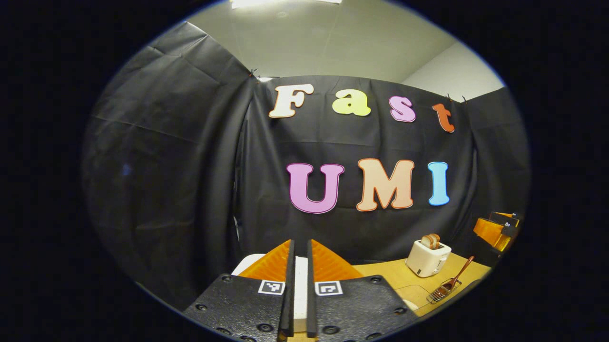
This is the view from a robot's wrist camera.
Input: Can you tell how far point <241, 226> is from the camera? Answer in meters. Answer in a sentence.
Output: The distance between the lens and point <241, 226> is 0.746 m.
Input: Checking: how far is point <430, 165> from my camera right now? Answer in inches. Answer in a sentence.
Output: From the viewpoint of this photo, point <430, 165> is 25.8 in away.
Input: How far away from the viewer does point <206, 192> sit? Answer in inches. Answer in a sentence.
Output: Point <206, 192> lies at roughly 23.2 in from the camera.
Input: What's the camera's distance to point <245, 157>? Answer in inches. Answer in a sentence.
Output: Relative to the camera, point <245, 157> sits at a depth of 30.9 in.
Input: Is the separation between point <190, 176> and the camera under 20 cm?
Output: no
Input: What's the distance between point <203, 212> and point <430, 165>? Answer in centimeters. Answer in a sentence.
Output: The distance from point <203, 212> to point <430, 165> is 122.3 cm.
